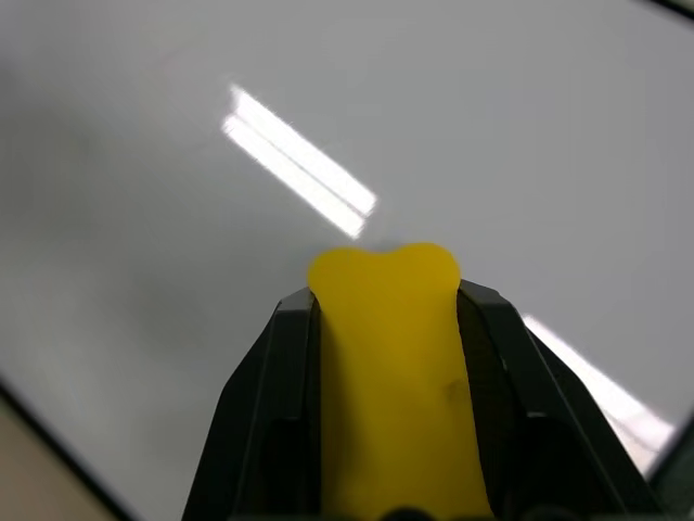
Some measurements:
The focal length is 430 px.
The distance between the camera and the eraser seen at (395, 368) comes out to 8.5 centimetres.
From the spot at (341, 163) to the eraser seen at (395, 368) it is 6.8 centimetres.
The spot at (476, 356) appears at a camera distance of 7.9 centimetres.
In the real scene, the spot at (577, 390) and the spot at (337, 491) are separated by 4.4 centimetres, point to point.
